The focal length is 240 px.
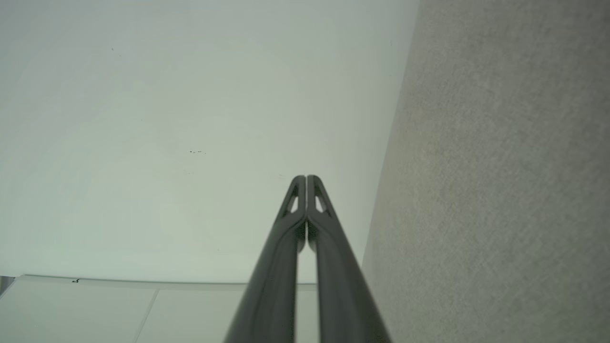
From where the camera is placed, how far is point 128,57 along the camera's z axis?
50.5 centimetres

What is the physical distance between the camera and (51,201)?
2.230 feet

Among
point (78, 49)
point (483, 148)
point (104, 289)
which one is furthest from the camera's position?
point (104, 289)

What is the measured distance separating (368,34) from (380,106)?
166mm

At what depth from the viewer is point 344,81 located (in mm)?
569

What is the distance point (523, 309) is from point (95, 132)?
0.834m

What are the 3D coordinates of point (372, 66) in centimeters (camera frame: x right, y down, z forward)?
(16.3, -24.4, 55.2)

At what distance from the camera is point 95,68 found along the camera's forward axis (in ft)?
1.677

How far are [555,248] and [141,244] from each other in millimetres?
970

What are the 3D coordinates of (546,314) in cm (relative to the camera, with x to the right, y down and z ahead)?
(14.5, 8.7, 12.9)

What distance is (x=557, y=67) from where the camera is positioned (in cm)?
12.2

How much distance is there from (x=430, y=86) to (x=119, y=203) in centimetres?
84.4

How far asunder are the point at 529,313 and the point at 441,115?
0.170 metres

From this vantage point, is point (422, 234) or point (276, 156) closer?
point (422, 234)

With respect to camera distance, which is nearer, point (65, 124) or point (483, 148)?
point (483, 148)

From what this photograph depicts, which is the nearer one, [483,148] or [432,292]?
[483,148]

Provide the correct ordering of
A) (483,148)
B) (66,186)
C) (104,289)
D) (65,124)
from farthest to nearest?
1. (104,289)
2. (66,186)
3. (65,124)
4. (483,148)

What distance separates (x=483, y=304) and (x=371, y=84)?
19.96 inches

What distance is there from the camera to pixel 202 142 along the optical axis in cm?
60.2

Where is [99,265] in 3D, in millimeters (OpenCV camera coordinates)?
(-744, 350, 813)

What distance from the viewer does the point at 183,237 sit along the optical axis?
2.497ft

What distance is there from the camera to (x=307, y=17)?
502 millimetres

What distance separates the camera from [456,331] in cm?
20.4
